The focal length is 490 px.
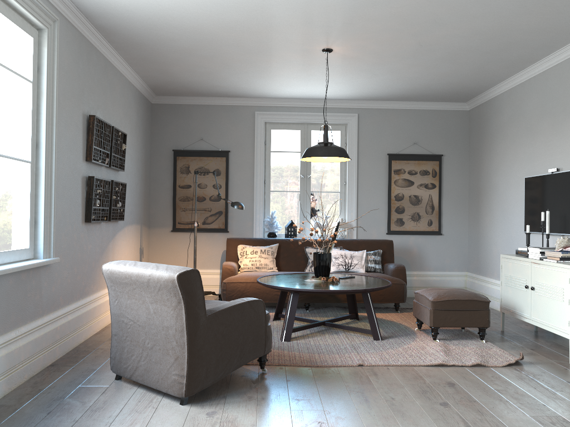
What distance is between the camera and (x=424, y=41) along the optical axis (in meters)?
4.55

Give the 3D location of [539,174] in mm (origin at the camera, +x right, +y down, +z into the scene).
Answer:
(2673, -379, 5192)

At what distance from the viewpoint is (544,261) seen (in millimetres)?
4148

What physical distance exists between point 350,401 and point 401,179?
4.44m

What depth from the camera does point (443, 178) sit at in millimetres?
6987

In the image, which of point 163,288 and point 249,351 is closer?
point 163,288

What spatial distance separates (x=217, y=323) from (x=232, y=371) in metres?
0.36

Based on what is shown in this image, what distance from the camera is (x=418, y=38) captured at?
4469 mm

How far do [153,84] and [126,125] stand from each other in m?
0.83

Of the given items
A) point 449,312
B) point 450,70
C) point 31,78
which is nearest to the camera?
point 31,78

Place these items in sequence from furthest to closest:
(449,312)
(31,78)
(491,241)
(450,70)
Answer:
(491,241)
(450,70)
(449,312)
(31,78)

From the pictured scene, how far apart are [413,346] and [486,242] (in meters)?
2.79

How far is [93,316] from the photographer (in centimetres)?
450

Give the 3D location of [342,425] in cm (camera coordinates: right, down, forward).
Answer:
(31, 114, 262)

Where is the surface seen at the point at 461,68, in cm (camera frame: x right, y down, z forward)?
(191, -154, 536)

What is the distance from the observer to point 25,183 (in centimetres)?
353

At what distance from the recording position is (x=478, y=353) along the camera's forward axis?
3942 millimetres

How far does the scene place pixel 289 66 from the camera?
17.7 ft

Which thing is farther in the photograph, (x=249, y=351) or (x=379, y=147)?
(x=379, y=147)

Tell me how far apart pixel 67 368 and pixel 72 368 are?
4cm

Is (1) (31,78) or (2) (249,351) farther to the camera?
(1) (31,78)

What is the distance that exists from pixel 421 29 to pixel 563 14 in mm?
1088

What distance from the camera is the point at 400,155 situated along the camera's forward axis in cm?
692
